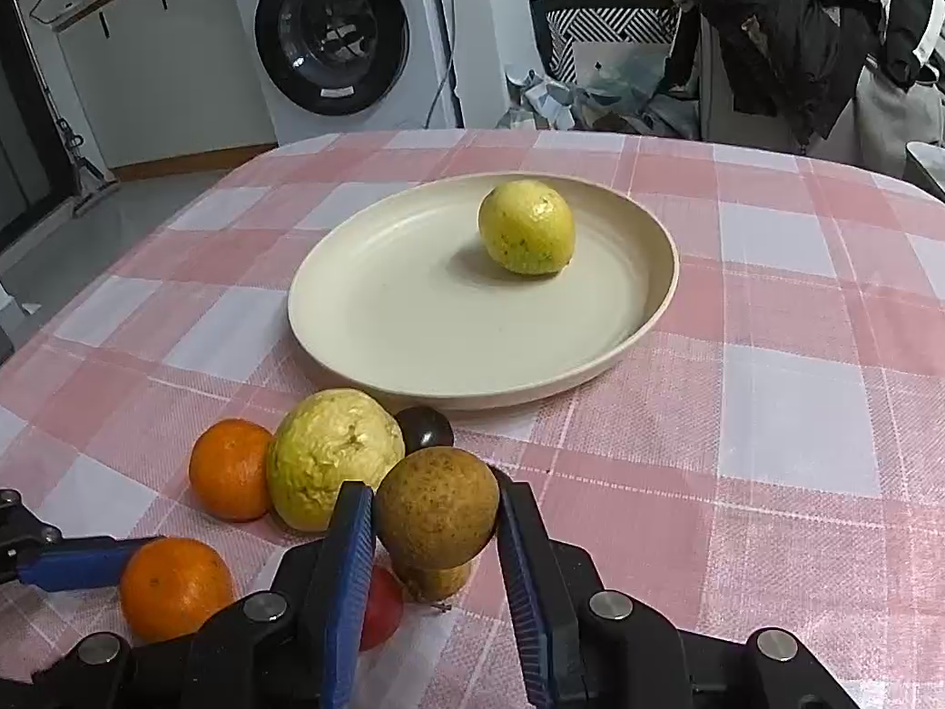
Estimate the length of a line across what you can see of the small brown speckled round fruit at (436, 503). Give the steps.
True size ≈ 2.6 cm
Opposite edges: (436, 447), (436, 570)
Size in pixels = 570 - 447 = 123 px
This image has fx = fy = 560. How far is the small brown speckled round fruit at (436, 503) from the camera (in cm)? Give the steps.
Distance = focal length · true size / size in pixels = 560 · 2.6 / 123 = 11.8 cm
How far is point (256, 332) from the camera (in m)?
0.302
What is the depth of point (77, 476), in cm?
24.1
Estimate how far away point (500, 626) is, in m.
0.159
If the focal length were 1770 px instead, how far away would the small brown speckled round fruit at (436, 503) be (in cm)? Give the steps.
Distance = focal length · true size / size in pixels = 1770 · 2.6 / 123 = 37.4 cm
